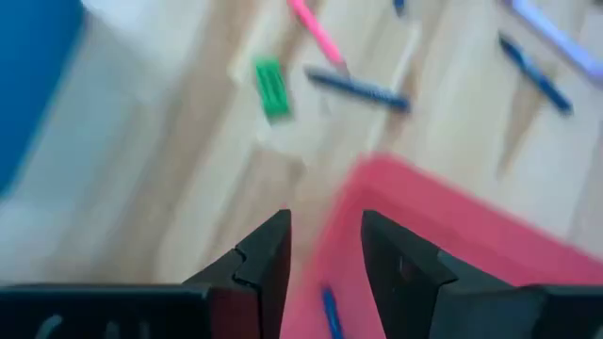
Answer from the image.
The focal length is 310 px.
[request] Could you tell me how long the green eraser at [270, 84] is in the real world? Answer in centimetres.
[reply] 4.9 cm
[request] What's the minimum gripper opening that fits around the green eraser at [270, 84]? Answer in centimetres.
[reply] 2.0 cm
